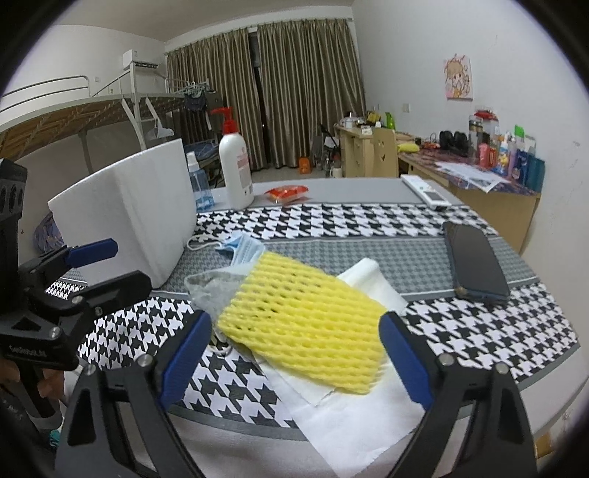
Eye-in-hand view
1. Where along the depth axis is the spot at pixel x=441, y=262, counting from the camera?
9.4 in.
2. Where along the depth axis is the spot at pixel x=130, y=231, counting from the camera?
7.9 in.
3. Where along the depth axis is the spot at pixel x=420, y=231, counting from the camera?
12.0 in.
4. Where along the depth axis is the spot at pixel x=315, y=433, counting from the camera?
4.3 in.
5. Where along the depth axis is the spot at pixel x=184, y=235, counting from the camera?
12.4 in.
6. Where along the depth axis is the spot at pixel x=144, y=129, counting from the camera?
63.2 in.
